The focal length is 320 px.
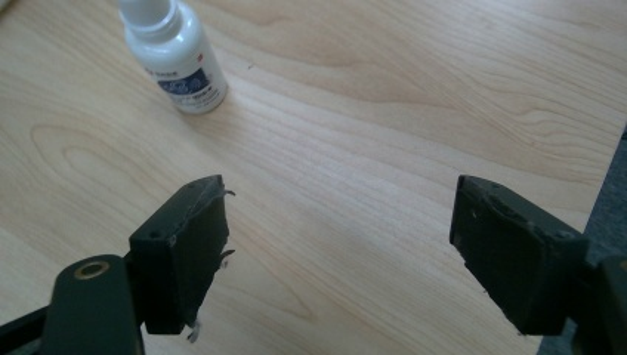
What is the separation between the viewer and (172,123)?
169mm

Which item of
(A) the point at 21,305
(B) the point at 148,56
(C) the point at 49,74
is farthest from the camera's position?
(C) the point at 49,74

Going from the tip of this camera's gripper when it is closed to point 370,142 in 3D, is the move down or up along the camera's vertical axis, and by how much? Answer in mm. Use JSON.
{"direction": "up", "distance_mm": 25}

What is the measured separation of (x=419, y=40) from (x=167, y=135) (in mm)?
149

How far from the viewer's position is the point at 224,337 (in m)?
0.147

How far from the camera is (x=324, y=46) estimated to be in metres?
0.182

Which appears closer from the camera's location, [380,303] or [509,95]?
[380,303]

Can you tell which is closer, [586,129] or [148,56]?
[148,56]

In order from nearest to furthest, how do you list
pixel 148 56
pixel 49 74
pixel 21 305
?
pixel 148 56
pixel 21 305
pixel 49 74

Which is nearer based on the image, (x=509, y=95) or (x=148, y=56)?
(x=148, y=56)

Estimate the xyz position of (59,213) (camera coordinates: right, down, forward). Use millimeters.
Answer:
(-125, 18, 158)

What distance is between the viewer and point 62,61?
176 millimetres

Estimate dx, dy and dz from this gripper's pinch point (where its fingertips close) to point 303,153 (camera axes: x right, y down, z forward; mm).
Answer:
(-14, -19, 55)

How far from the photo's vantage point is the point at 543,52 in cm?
18.5

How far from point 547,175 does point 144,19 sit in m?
0.200

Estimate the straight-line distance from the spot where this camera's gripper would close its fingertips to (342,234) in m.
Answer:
0.052

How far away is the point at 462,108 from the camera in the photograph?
176 mm

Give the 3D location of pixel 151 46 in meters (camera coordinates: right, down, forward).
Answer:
(-0.061, -0.049, 0.121)

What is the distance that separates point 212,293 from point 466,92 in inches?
6.68

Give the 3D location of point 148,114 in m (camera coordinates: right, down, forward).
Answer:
(-0.087, -0.033, 0.170)

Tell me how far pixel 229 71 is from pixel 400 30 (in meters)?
0.100

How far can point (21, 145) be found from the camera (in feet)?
0.541

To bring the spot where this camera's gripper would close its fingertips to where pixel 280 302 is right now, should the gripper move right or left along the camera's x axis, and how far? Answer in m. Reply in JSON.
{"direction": "left", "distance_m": 0.024}

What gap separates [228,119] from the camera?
0.171 metres

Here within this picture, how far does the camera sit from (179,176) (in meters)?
0.163

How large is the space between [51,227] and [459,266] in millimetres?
201
